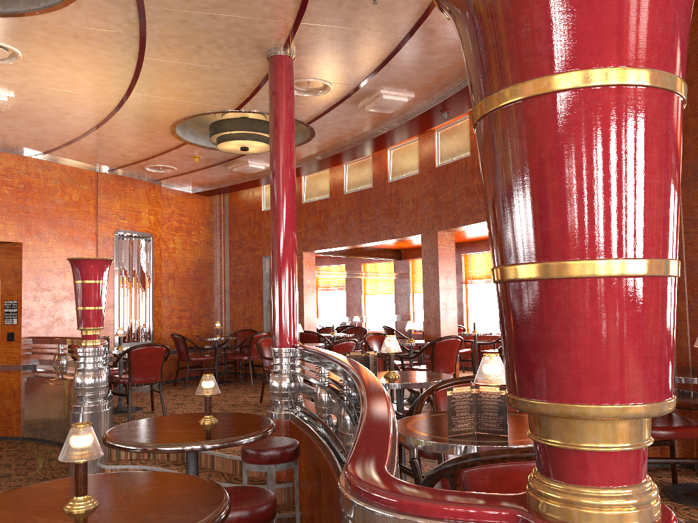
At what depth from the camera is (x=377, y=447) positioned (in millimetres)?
1189

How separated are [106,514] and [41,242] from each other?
694cm

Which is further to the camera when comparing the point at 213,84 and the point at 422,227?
the point at 422,227

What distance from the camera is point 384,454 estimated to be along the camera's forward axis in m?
1.14

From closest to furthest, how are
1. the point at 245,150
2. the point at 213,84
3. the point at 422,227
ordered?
the point at 213,84 < the point at 245,150 < the point at 422,227

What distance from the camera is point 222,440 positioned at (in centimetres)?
275

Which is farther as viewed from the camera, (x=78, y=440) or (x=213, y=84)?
(x=213, y=84)

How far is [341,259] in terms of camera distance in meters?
10.6

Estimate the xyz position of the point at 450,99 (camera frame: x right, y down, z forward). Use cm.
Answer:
(99, -167, 590)

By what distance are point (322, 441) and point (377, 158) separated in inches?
219

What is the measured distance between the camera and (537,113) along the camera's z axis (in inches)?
29.6

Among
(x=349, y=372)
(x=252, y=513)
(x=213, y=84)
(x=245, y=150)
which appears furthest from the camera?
(x=245, y=150)

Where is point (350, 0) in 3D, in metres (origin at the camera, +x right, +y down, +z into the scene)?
(0.01, -1.81, 4.06)

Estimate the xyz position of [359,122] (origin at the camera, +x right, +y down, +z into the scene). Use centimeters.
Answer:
(12, -165, 673)

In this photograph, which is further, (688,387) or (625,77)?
(688,387)

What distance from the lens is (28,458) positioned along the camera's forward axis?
256 inches

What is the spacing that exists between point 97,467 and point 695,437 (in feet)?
14.6

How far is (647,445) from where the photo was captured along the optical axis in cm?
77

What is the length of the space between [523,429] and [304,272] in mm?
7791

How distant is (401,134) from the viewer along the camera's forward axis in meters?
7.07

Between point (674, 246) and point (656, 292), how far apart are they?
2.8 inches

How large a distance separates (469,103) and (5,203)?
5.68m

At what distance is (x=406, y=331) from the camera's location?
1167 centimetres
